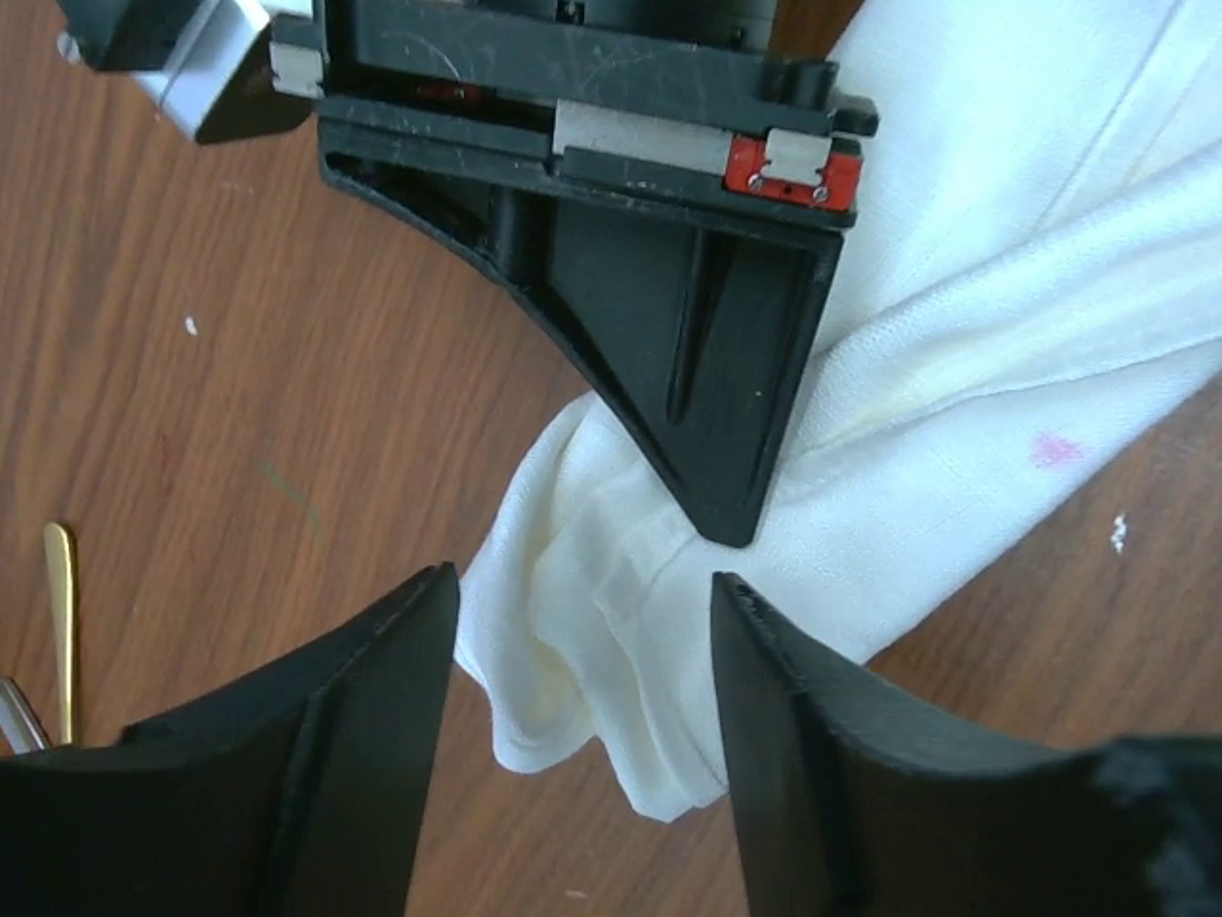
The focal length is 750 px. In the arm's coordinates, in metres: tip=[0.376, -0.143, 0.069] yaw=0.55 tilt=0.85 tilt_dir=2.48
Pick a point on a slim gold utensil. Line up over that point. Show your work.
Slim gold utensil: at (62, 553)
Spot straight below the gripper: (643, 556)
Gap right in the image ≈ -0.226 m
Gap up in the image ≈ -0.016 m
Image right, in the arm's axes = (cos(yaw), sin(yaw)) = (cos(0.55), sin(0.55)) = (0.853, 0.523)
Image up, in the arm's axes = (-sin(yaw), cos(yaw)) = (-0.523, 0.853)
Move = gap right * image right + gap up * image up = -0.226 * (0.853, 0.523) + (-0.016) * (-0.523, 0.853) = (-0.184, -0.132) m
Target = tip + move = (0.376, -0.143) + (-0.184, -0.132) = (0.192, -0.275) m
Distance to move = sqrt((-0.184)^2 + (-0.132)^2) = 0.226 m
Lined up before the move (within 0.02 m)? 0.226 >= 0.02, so no
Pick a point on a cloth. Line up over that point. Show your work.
Cloth: at (1024, 310)
Spot straight below the gripper: (643, 556)
Gap right in the image ≈ 0.083 m
Gap up in the image ≈ 0.056 m
Image right, in the arm's axes = (cos(yaw), sin(yaw)) = (cos(0.55), sin(0.55)) = (0.853, 0.523)
Image up, in the arm's axes = (-sin(yaw), cos(yaw)) = (-0.523, 0.853)
Move = gap right * image right + gap up * image up = 0.083 * (0.853, 0.523) + 0.056 * (-0.523, 0.853) = (0.042, 0.091) m
Target = tip + move = (0.376, -0.143) + (0.042, 0.091) = (0.418, -0.052) m
Distance to move = sqrt(0.042^2 + 0.091^2) = 0.100 m
Lined up before the move (within 0.02 m)? 0.100 >= 0.02, so no
